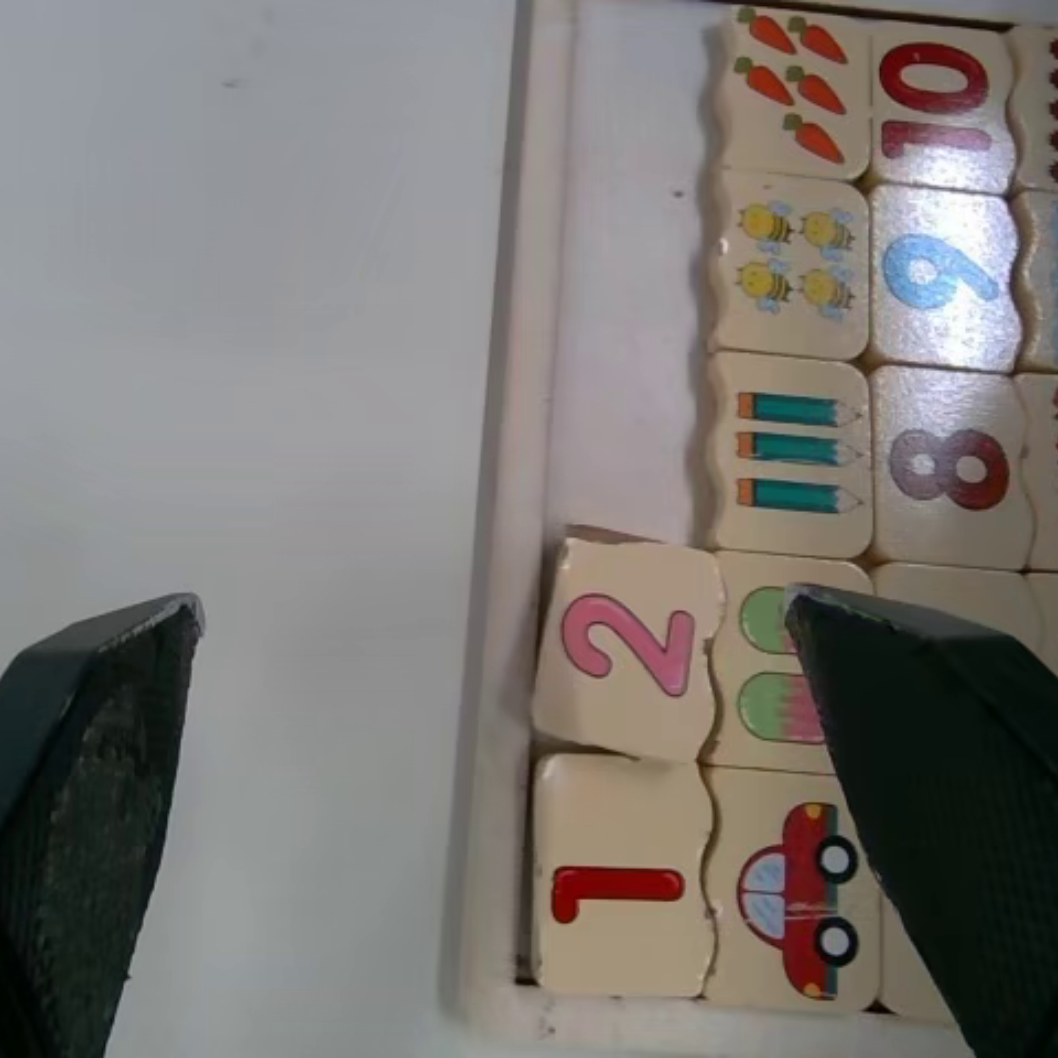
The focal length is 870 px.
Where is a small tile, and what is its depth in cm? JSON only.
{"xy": [622, 827], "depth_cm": 13.9}
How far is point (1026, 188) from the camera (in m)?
0.162
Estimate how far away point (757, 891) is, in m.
0.137
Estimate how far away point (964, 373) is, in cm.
15.3
